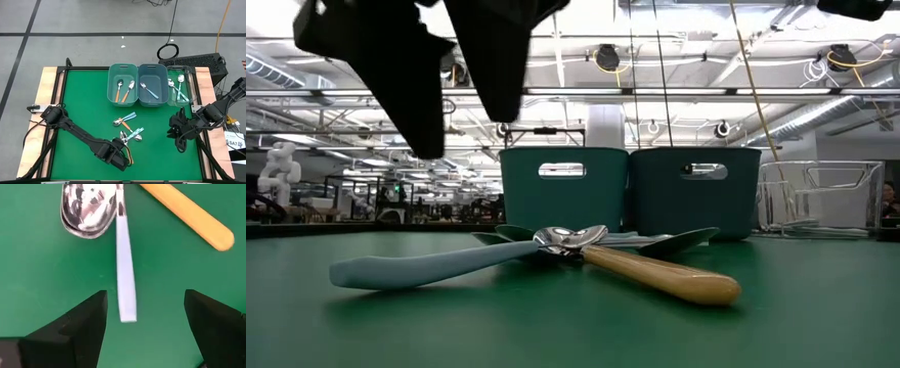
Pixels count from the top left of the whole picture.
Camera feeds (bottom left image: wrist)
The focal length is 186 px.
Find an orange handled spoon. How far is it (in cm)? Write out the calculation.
Position in the image: (183, 208)
Edge pixels: (181, 219), (194, 202)
Size in pixels = √((194 - 181)² + (219 - 202)²) = 21 px
Physical size ≈ 1.7 cm
Distance from the camera = focal length × physical size / size in pixels = 186 × 1.7 / 21 = 15.1 cm
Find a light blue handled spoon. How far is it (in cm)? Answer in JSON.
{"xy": [122, 271], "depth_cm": 14.7}
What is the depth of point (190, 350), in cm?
19.0
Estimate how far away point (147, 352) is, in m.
0.182
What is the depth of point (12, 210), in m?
0.135
